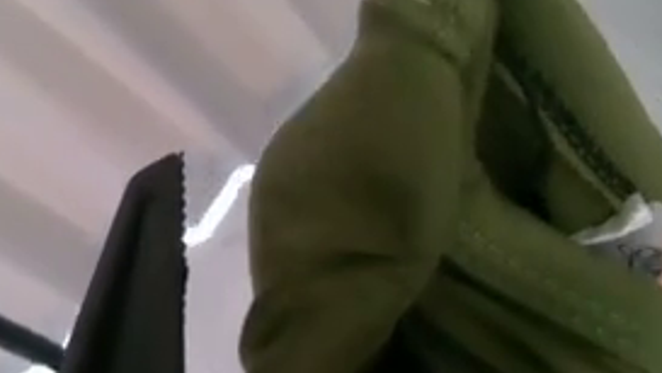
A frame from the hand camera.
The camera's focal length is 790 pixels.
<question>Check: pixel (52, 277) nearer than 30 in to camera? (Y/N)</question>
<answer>N</answer>
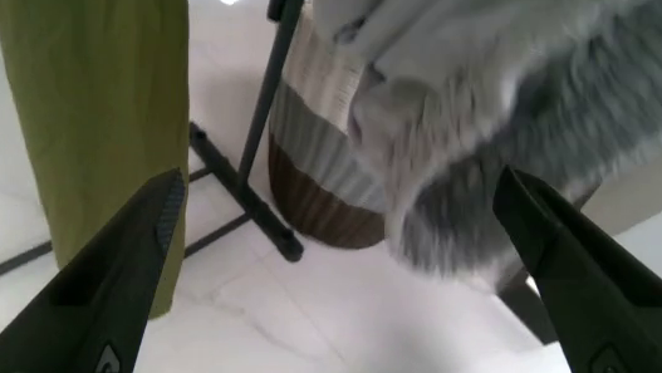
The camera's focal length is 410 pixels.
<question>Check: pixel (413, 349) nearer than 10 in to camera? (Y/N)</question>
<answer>N</answer>
